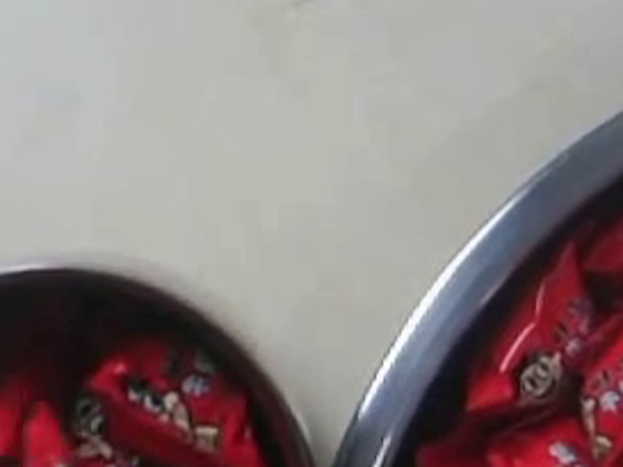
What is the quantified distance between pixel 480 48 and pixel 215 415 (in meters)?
0.11

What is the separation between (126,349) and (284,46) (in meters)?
0.09

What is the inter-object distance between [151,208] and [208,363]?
74 mm

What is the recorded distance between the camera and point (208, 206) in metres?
0.22

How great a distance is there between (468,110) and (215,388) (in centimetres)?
10.0

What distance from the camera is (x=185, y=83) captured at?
22.2cm

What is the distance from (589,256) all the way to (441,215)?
0.03 meters

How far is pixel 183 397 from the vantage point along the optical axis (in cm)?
15.1

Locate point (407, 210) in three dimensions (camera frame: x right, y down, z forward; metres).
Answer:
(0.019, -0.005, 0.226)

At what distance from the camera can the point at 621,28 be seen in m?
0.23

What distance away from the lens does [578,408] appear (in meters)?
0.21

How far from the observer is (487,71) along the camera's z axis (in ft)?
0.75

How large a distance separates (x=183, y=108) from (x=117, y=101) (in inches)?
0.51

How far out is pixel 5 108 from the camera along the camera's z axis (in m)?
0.22

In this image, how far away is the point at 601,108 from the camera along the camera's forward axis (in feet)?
0.76

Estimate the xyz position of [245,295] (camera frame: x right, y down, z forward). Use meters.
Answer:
(-0.013, 0.012, 0.220)

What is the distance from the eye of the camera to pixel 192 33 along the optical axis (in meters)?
0.22

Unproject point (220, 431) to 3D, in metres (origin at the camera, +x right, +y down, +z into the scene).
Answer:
(-0.012, 0.027, 0.152)
